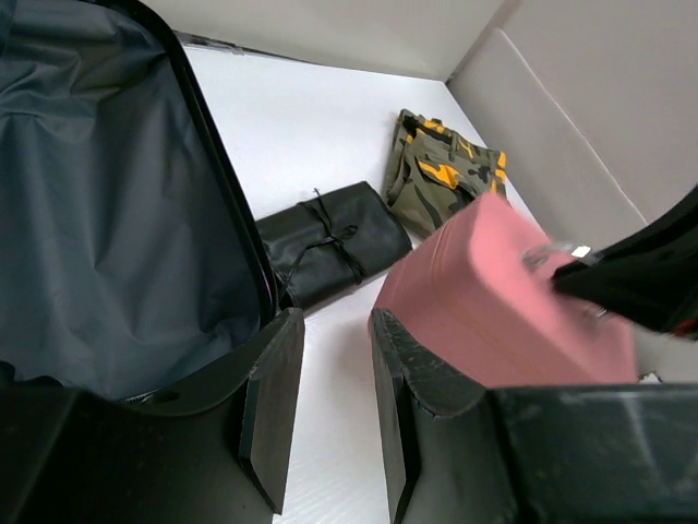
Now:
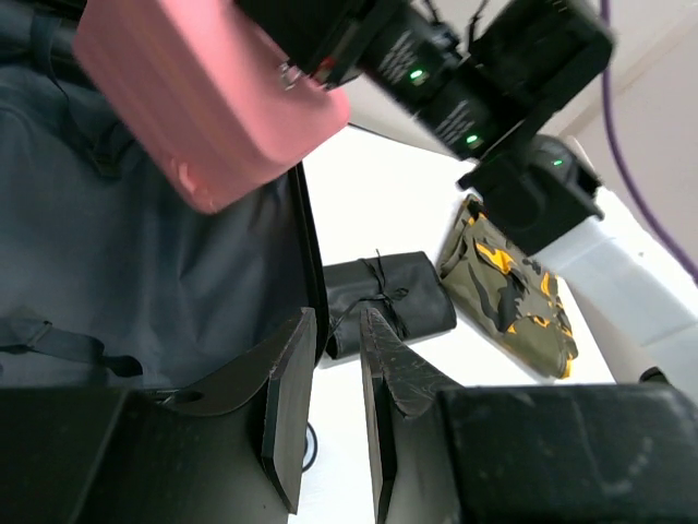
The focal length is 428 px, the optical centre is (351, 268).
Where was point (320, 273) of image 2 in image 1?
[254, 231]
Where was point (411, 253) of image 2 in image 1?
[353, 186]
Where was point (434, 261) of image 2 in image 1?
[379, 189]
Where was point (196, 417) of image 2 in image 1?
on the gripper
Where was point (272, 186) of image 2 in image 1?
[177, 137]
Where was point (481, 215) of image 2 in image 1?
[419, 131]
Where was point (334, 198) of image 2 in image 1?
[257, 140]
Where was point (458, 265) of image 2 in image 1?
[404, 189]
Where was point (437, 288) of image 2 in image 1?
[387, 217]
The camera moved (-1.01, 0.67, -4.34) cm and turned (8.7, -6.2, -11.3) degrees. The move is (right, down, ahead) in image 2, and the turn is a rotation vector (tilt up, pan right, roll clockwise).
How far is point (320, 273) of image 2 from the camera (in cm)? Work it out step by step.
Match in image 1: (254, 231)
Lens distortion: small
Without the rotation = (254, 231) rotated by (-8.7, 6.2, 11.3) degrees = (304, 282)
Disparity in x = 304 - 320 = -16 px
Pixels from centre = 304 - 351 = -47 px
Depth = (focal length * move right - pixels from centre * move ahead) / disparity = (428 * (-1.01) - (-47) * (-4.34)) / (-16) = (-432.28 - 203.98) / (-16) = -636.26 / (-16) = 39.8 cm
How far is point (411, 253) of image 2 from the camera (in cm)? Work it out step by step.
Match in image 1: (353, 186)
Lens distortion: small
Without the rotation = (353, 186) rotated by (-8.7, 6.2, 11.3) degrees = (408, 258)
Disparity in y = 258 - 253 = 5 px, too small to triangulate
Depth by eye ~ 64.7 cm
